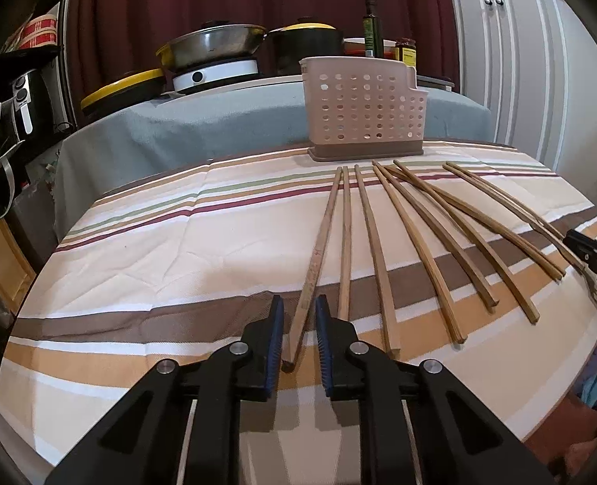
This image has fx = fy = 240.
The point at (134, 213) — depth?
About 0.269 m.
How much larger is the depth of the point at (462, 218) than that of the point at (191, 305)?
About 0.036 m.
Quick one: depth of the point at (284, 367)?
About 0.109 m.
I need the actual distance from the point at (191, 305) to the point at (462, 218), not the on-screen one.
About 0.232 m.
